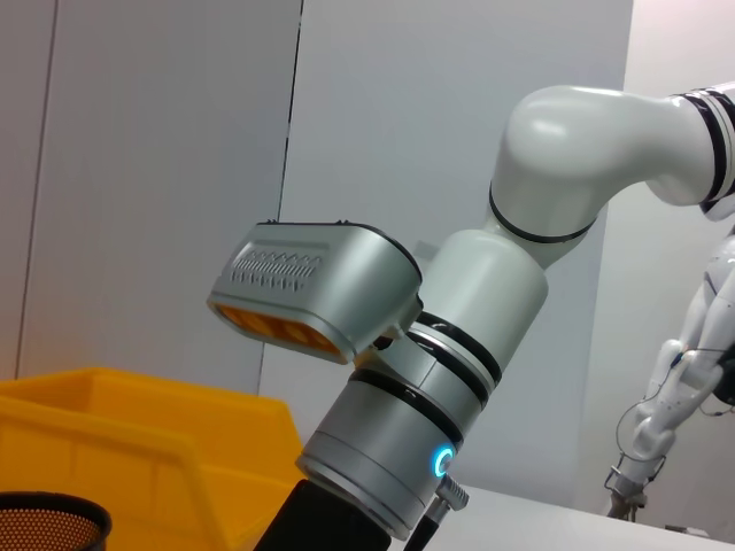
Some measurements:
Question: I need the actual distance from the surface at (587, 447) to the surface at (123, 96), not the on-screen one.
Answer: 220.5 cm

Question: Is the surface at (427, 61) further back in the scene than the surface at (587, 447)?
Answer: nope

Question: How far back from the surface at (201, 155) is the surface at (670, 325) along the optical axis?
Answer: 165.2 cm

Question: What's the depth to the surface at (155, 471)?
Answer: 43.2 cm

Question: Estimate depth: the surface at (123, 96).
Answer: 60.4 cm

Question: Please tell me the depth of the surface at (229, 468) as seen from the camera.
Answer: 55.4 cm

